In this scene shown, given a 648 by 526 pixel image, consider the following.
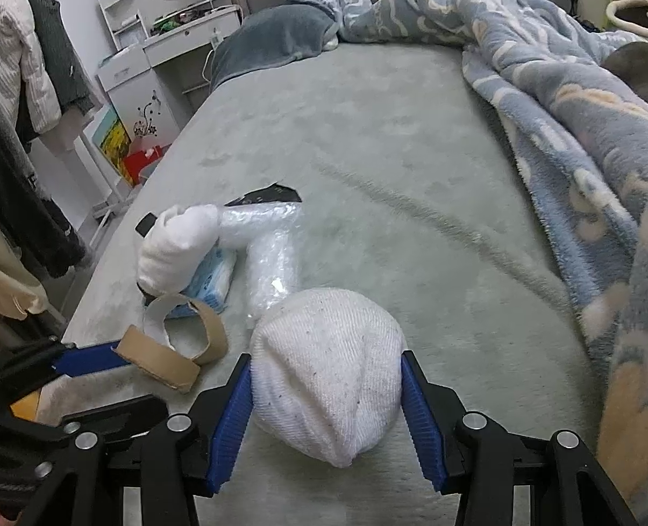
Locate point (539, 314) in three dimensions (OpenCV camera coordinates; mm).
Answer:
(128, 30, 164)

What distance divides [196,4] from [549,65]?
1774 millimetres

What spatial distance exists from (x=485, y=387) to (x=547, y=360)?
0.130ft

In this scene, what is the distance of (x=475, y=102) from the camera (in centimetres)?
39.0

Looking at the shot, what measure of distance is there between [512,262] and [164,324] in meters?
0.249

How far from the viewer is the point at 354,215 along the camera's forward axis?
262 mm

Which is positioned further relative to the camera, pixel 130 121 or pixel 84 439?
pixel 130 121

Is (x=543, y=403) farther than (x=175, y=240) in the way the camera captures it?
No

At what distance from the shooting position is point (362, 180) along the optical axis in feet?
0.937

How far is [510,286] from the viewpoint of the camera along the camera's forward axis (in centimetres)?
18.5

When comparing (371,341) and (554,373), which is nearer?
(371,341)

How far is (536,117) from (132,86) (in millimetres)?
1757

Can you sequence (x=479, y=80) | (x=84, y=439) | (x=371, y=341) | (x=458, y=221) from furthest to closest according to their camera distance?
(x=479, y=80), (x=458, y=221), (x=371, y=341), (x=84, y=439)

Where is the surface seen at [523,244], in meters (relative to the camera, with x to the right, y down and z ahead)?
(0.141, -0.014, 0.203)

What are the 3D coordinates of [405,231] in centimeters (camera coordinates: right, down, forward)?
(6.0, -2.4, 23.8)

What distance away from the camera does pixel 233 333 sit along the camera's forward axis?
8.09 inches

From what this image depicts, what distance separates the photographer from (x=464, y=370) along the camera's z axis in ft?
0.509

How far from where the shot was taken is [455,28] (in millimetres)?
569

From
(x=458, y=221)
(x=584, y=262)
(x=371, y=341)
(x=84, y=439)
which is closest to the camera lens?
(x=84, y=439)

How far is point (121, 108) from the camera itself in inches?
53.86

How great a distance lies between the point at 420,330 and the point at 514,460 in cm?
12.0

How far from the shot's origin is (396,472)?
12.7 cm

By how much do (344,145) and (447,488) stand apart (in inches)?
13.50
